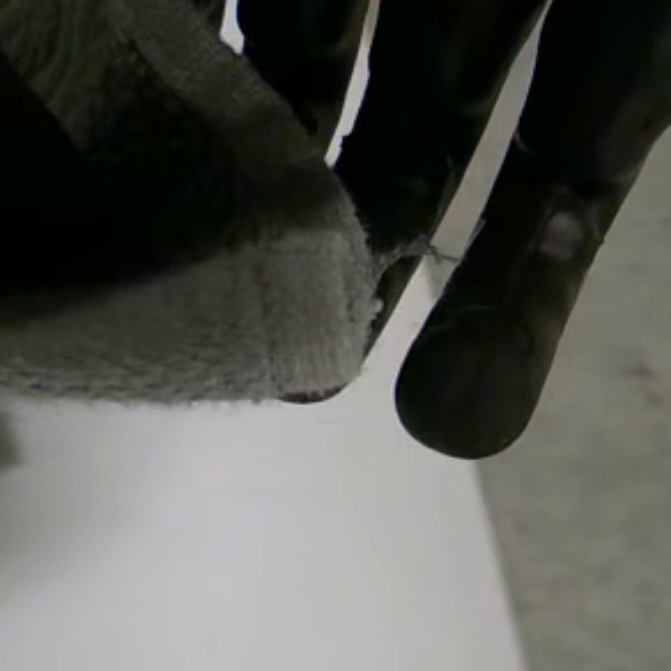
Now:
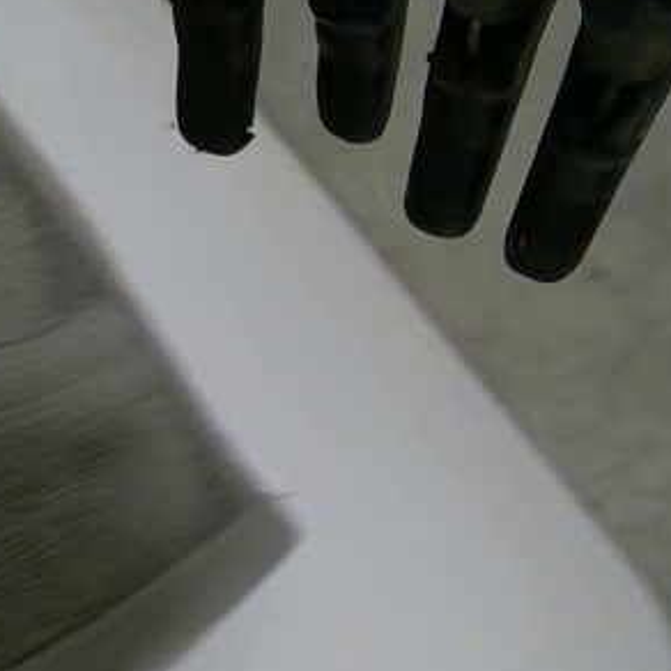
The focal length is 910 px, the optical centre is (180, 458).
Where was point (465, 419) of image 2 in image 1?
[426, 461]
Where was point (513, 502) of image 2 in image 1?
[431, 571]
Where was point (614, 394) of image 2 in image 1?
[597, 505]
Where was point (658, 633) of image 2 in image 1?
out of view
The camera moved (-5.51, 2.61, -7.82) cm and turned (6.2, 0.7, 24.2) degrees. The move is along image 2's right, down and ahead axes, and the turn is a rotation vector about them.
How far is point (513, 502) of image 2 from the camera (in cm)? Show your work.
Match in image 1: (431, 571)
Lens distortion: small
With the camera's turn undone = (431, 571) rotated by (-6.2, -0.7, -24.2) degrees = (468, 556)
Parallax in y = 556 - 502 = 54 px
Pixels from centre = 556 - 458 = 98 px
Depth = (focal length * move down - pixels from centre * move ahead) / parallax = (910 * 2.61 - 98 * (-7.82)) / 54 = (2375.1 - (-766.36)) / 54 = 3141.46 / 54 = 58.2 cm
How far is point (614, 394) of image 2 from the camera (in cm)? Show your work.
Match in image 1: (597, 505)
Lens distortion: small
With the camera's turn undone = (597, 505) rotated by (-6.2, -0.7, -24.2) degrees = (587, 428)
Parallax in y = 428 - 394 = 34 px
Pixels from centre = 428 - 458 = -30 px
Depth = (focal length * move down - pixels from centre * move ahead) / parallax = (910 * 2.61 - (-30) * (-7.82)) / 34 = (2375.1 - 234.6) / 34 = 2140.5 / 34 = 63.0 cm
